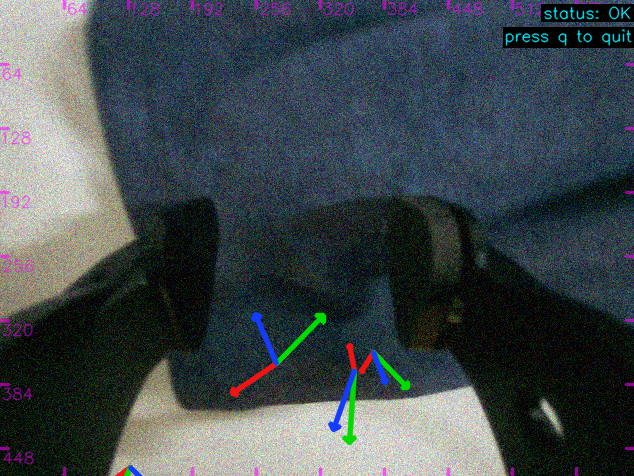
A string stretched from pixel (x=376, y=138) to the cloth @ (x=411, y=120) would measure thirteen millimetres.
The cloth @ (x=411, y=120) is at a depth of one hundred twelve millimetres.
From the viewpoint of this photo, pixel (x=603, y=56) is one hundred thirteen millimetres away.
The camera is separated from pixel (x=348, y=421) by one hundred fifty-three millimetres.
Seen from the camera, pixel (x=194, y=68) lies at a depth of one hundred twenty-two millimetres.
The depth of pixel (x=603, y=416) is fifty-five millimetres.
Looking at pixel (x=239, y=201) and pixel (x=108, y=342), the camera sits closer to pixel (x=108, y=342).
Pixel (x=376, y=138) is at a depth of one hundred nine millimetres.
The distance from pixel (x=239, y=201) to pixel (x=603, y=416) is ninety-six millimetres.
